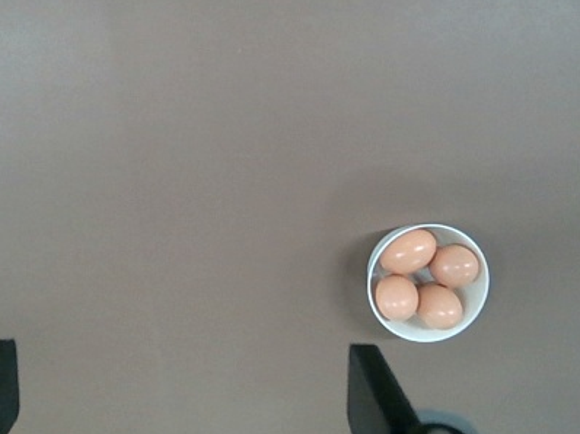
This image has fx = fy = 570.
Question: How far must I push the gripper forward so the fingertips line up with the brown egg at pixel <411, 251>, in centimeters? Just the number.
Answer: 36.8

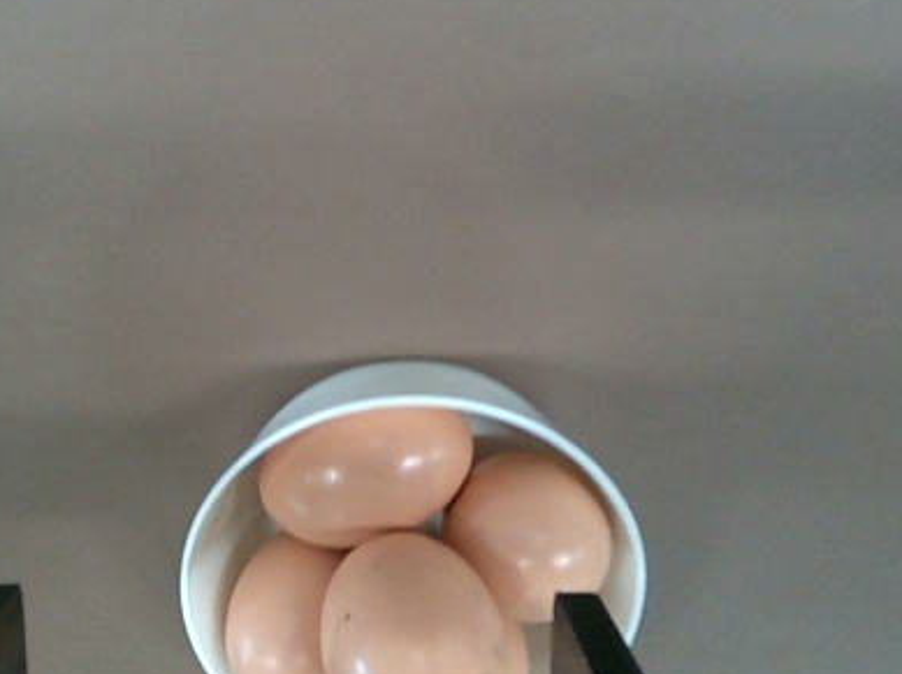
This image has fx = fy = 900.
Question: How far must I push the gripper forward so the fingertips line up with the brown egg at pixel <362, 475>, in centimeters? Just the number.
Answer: 5.9

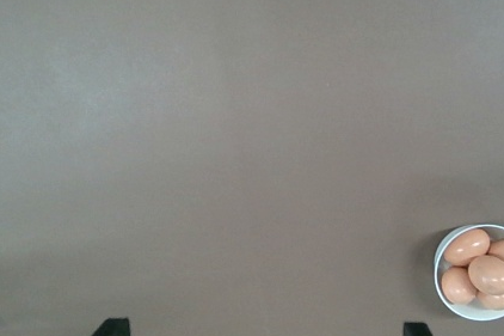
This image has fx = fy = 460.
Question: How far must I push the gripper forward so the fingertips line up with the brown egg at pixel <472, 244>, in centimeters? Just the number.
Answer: 37.1

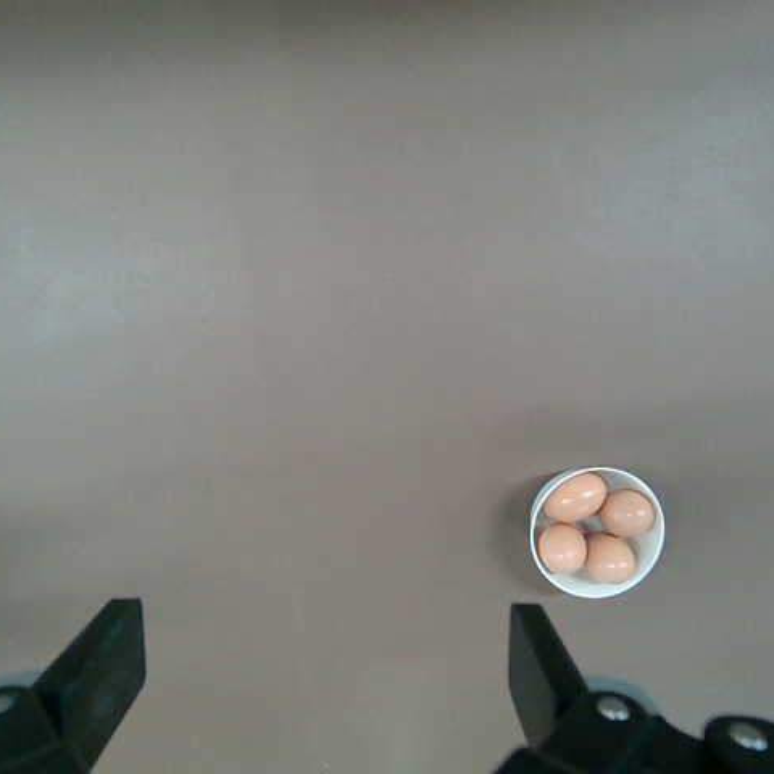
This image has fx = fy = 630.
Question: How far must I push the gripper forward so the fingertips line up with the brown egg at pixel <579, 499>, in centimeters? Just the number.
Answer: 36.8

